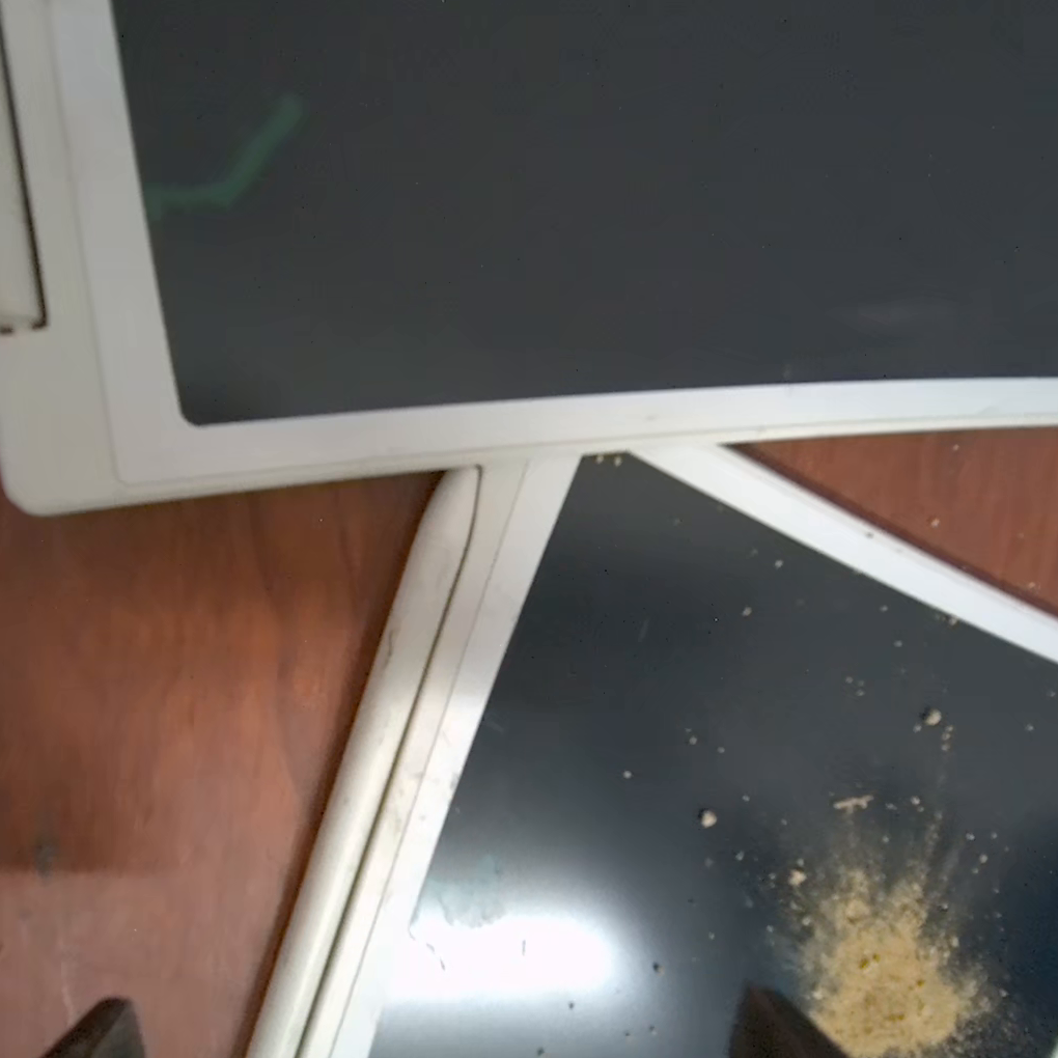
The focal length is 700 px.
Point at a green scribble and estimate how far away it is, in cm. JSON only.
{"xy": [221, 192], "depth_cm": 9.3}
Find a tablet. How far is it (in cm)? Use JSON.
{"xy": [366, 230], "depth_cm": 10.0}
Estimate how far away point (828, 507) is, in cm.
13.6
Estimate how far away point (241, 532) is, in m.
0.11
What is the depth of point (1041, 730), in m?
0.17
